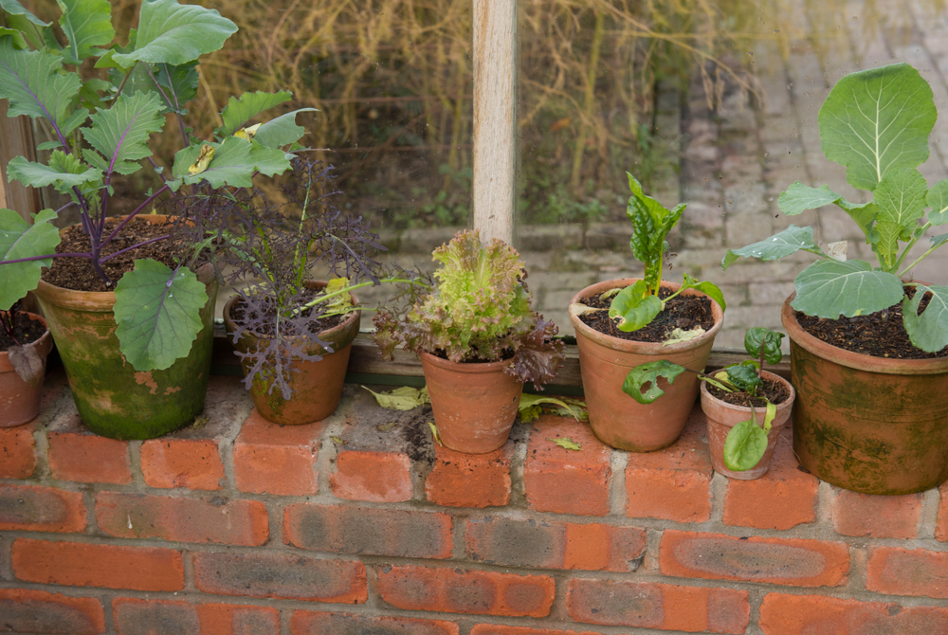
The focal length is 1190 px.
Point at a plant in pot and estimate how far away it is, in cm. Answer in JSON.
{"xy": [644, 335], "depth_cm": 132.3}
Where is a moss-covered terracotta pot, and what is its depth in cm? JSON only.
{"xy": [305, 374], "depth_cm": 137.9}
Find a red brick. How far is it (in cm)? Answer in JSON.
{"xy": [754, 559], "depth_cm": 137.9}
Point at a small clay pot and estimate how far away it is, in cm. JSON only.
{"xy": [617, 365], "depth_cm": 131.0}
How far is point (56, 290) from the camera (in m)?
1.307
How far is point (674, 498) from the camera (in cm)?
136.3
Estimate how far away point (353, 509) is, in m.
1.419
